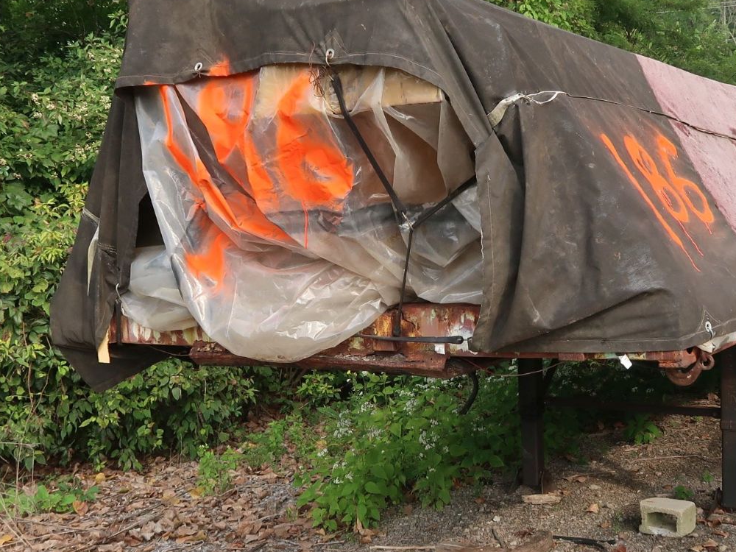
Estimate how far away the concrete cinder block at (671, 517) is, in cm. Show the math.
Endpoints: (640, 514), (696, 520)
Physical size ≈ 33.2 cm
Size in pixels = sqrt((696 - 640)^2 + (520 - 514)^2) = 56 px
Focal length ≈ 990 px
Distance = focal length * physical size / size in pixels = 990 * 33.2 / 56 = 586.9 cm
